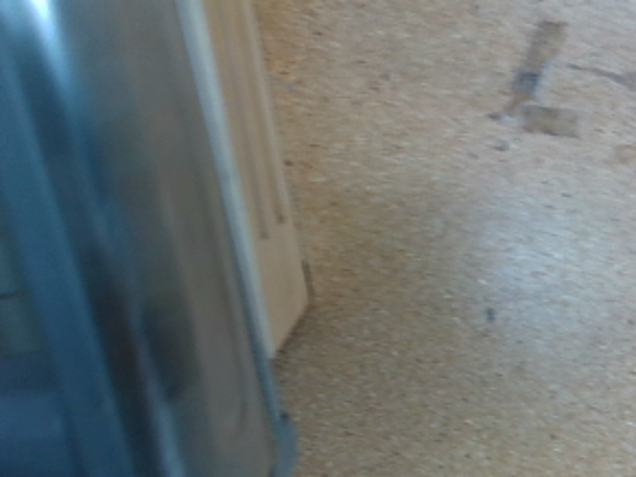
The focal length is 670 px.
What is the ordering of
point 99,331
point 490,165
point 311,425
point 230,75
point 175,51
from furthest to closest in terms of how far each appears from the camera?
point 311,425
point 490,165
point 230,75
point 175,51
point 99,331

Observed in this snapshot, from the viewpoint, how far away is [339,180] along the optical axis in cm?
30.0

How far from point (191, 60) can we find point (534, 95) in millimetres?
140

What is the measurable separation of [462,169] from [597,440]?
0.462ft

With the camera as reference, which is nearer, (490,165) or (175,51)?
(175,51)

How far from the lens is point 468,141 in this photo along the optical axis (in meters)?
0.28

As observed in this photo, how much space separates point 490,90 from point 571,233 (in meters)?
0.07

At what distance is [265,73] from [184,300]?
0.428 feet

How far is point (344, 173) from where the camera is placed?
0.979ft

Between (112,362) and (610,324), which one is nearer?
(112,362)

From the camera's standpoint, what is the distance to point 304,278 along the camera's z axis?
1.034ft

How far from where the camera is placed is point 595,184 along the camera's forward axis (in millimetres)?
277

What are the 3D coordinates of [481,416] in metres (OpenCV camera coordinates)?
(0.078, 0.084, 0.316)

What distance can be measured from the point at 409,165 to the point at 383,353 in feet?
0.30

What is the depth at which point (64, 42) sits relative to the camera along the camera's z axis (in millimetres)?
164

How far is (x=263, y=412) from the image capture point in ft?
0.79

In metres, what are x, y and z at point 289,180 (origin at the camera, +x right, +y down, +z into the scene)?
(-0.013, -0.026, 0.305)

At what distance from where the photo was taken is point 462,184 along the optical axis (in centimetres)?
28.9

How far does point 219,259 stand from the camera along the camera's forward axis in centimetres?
22.3

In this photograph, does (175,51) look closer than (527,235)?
Yes

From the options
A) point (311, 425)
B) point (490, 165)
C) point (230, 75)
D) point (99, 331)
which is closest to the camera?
point (99, 331)

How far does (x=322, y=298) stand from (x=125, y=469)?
0.15m

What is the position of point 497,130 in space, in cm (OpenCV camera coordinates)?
(7.5, -4.5, 27.9)
